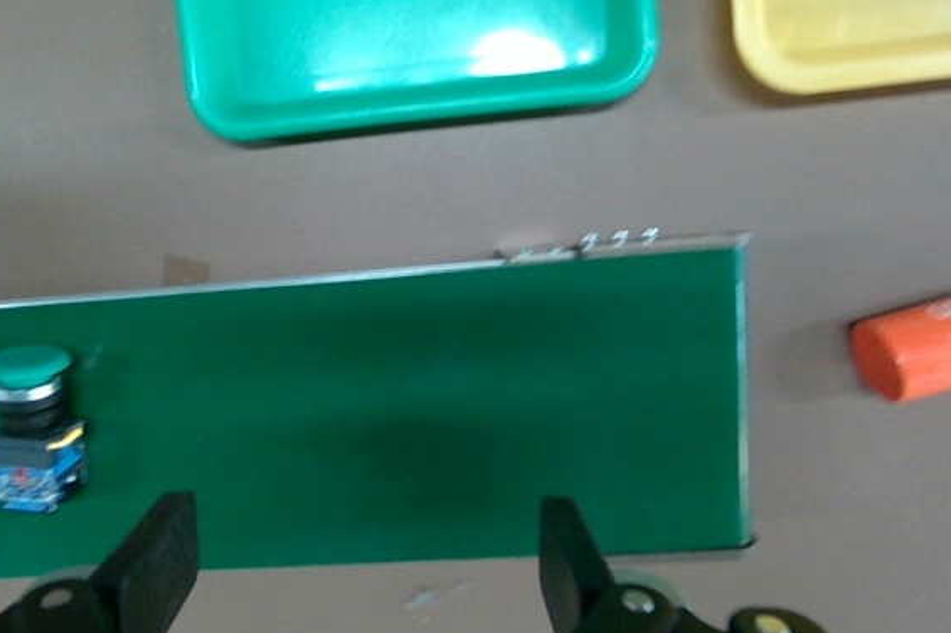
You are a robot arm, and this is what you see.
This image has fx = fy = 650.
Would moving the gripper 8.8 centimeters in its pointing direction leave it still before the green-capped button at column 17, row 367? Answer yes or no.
Yes.
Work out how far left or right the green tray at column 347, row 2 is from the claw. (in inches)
Maybe 1.0 inches to the left.
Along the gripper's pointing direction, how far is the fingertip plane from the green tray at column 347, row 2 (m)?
0.225 meters ahead.
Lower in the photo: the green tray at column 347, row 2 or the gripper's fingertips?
In the photo, the gripper's fingertips appear lower than the green tray at column 347, row 2.
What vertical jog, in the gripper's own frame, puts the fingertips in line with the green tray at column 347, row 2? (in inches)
Go 7.6 inches up.
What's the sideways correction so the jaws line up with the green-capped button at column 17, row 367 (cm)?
Around 18.8 centimeters to the left.
